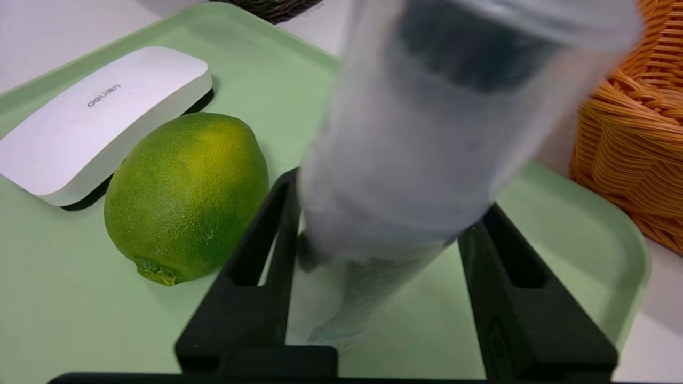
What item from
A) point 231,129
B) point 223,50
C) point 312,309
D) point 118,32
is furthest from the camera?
point 118,32

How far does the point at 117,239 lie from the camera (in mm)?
138

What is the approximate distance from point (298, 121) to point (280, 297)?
6.86 inches

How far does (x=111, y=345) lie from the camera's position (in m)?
0.158

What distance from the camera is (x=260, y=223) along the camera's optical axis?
100 millimetres

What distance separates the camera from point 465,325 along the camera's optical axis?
0.532 feet

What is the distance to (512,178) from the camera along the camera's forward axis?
20.5 centimetres

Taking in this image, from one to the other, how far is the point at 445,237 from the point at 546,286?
3.3 centimetres

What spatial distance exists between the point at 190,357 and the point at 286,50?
0.267 m

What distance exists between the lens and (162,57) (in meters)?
0.239

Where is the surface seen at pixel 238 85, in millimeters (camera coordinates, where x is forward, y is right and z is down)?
(264, -81, -84)

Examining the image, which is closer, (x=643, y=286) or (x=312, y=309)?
(x=312, y=309)

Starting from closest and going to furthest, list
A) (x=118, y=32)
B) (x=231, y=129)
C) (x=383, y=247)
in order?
(x=383, y=247), (x=231, y=129), (x=118, y=32)

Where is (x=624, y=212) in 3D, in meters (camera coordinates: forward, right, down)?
(0.187, 0.153, 0.009)

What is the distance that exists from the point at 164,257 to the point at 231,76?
177mm

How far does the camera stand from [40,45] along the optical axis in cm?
30.1

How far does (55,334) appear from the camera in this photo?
0.161 m

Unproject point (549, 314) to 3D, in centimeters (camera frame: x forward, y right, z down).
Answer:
(7.4, 4.4, 2.6)

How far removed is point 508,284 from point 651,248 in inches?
6.55

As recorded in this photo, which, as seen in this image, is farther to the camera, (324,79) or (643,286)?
(324,79)

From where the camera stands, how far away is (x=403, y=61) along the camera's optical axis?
0.262 feet

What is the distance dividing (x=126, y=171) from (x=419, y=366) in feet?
0.490

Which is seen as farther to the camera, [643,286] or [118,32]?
[118,32]
